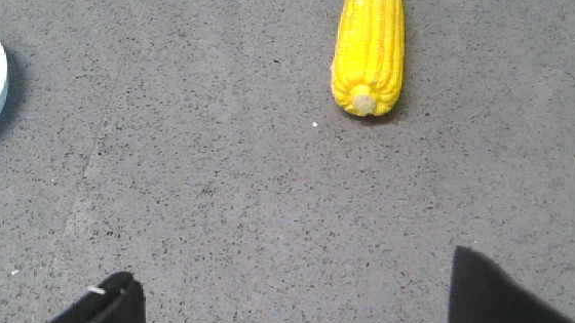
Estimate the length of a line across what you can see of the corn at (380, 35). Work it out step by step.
Physical span ≈ 4.8 cm
Edge pixels: (338, 34), (404, 37)
Span in the image = √((404 − 338)² + (37 − 34)²) = 66 px
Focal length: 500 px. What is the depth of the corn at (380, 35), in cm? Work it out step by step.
Distance = focal length × physical span ÷ span in the image = 500 × 4.8 ÷ 66 = 36.4 cm
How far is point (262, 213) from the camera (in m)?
0.320
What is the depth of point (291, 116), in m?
0.372
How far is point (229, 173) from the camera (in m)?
0.340
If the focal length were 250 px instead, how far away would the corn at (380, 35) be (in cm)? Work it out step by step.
Distance = focal length × physical span ÷ span in the image = 250 × 4.8 ÷ 66 = 18.2 cm
